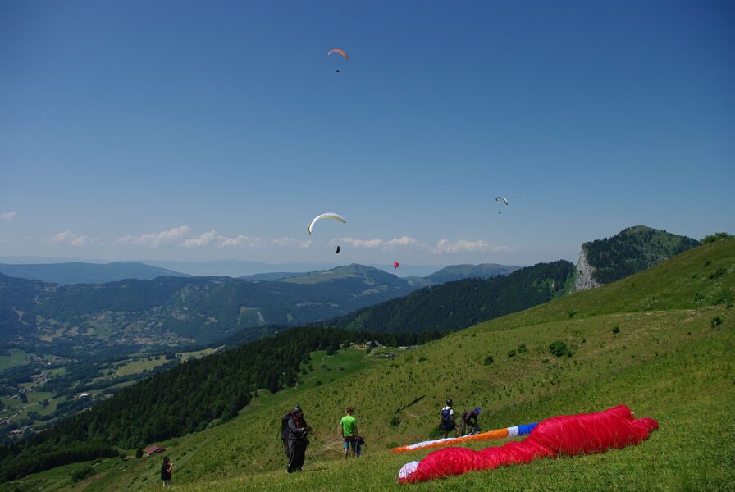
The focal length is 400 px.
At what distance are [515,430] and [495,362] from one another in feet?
71.1

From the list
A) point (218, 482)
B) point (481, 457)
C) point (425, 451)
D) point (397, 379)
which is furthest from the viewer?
point (397, 379)

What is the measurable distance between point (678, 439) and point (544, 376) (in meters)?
26.6

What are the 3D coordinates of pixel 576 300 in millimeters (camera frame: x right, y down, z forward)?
(36622, 9569, 70250)

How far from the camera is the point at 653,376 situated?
28938 mm

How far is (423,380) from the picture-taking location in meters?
48.0

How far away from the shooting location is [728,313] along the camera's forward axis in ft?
120

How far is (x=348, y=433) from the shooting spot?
21.8 metres

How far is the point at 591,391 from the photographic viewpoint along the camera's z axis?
3097cm

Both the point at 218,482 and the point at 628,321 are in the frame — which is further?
the point at 628,321

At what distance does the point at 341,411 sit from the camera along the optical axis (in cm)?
4875

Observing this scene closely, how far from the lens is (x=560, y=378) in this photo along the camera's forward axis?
1460 inches

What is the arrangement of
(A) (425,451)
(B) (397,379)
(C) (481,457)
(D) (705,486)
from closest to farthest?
(D) (705,486), (C) (481,457), (A) (425,451), (B) (397,379)

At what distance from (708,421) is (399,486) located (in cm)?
1326

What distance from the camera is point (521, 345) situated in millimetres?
46781

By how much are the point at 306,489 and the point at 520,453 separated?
739 centimetres

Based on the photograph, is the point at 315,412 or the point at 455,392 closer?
the point at 455,392

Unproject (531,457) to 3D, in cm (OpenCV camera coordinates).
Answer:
(549, 707, 1336)

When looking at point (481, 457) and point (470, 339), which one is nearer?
point (481, 457)

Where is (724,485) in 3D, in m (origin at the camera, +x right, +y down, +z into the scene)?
(8.23, 5.51, 9.23)

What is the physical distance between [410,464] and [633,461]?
262 inches

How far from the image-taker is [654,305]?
51219 mm

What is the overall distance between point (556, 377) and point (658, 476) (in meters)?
29.9
